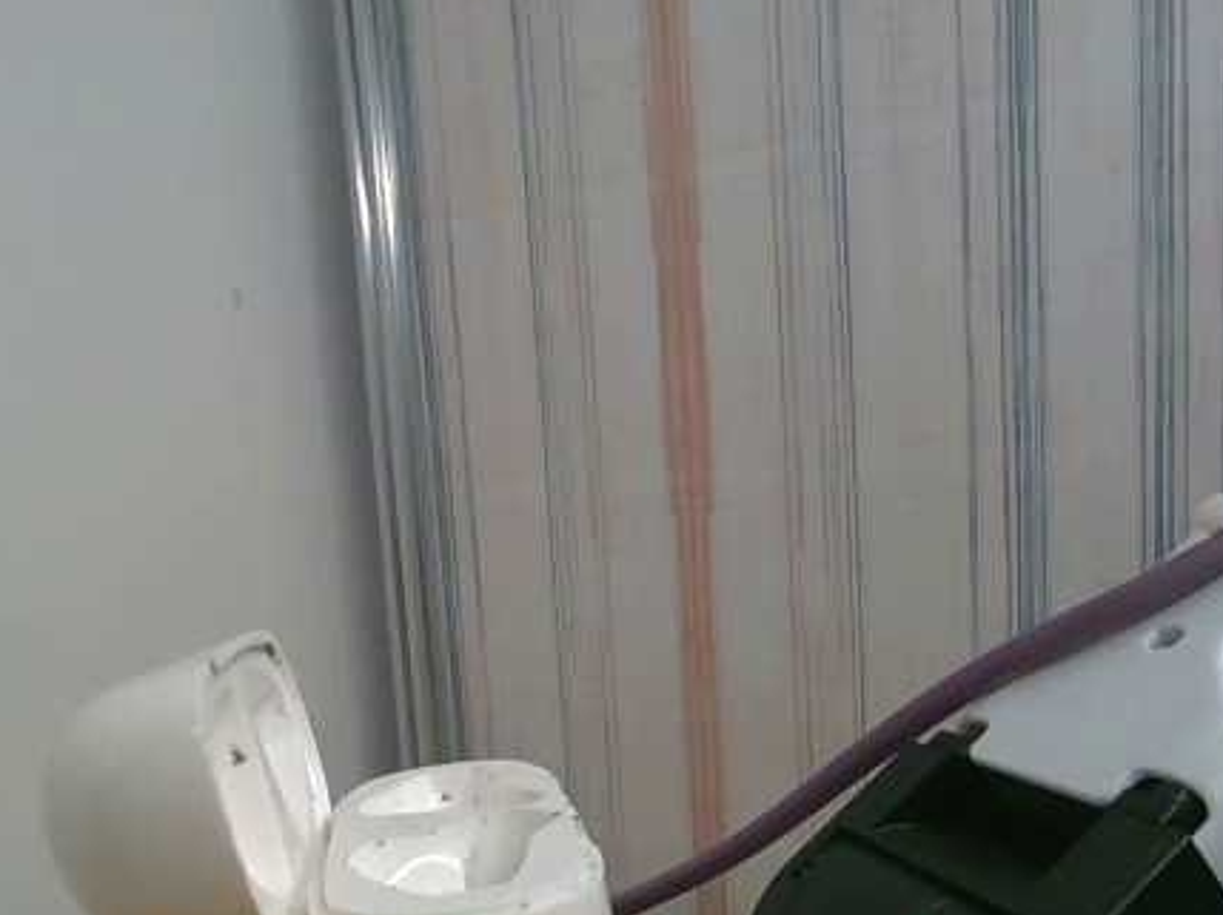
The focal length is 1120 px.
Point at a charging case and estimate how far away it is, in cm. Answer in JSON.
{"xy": [446, 893], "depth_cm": 6.9}
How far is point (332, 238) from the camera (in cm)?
96.2
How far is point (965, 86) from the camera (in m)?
0.683
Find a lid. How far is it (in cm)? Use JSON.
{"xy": [186, 788], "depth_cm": 7.2}
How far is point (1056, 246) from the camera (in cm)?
66.8
